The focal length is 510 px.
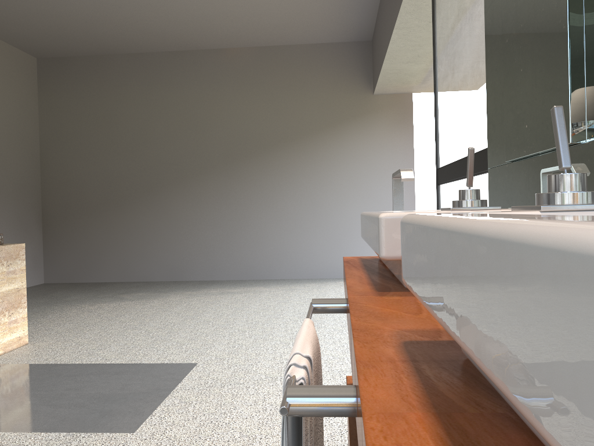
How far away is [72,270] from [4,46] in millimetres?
2889

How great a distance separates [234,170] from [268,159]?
0.47 metres

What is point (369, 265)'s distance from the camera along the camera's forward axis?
143 cm

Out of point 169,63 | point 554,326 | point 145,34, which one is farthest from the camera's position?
point 169,63

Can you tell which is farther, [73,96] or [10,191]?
[73,96]

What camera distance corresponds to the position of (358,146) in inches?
257

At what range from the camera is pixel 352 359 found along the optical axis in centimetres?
69

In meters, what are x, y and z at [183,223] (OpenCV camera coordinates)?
(-1.48, 0.08, 6.73)

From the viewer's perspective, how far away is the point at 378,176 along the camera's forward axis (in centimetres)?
652

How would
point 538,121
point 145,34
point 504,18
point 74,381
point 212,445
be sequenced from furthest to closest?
1. point 145,34
2. point 74,381
3. point 212,445
4. point 504,18
5. point 538,121

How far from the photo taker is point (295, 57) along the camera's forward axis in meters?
6.58

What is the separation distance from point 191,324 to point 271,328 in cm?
69

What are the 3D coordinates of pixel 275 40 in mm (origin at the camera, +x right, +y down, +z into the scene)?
(-263, -2205, 6398)

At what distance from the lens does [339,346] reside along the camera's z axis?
3260 millimetres

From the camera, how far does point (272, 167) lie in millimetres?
6621

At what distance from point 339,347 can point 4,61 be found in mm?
5492

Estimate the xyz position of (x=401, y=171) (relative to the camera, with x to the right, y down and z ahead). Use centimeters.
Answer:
(33, -14, 161)

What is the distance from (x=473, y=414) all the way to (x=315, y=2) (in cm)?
541

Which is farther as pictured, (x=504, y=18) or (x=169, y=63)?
(x=169, y=63)

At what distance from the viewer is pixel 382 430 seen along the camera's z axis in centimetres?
36

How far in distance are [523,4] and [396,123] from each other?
5.34 metres

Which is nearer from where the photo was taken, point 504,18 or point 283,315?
point 504,18

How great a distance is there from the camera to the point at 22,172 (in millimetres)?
6472
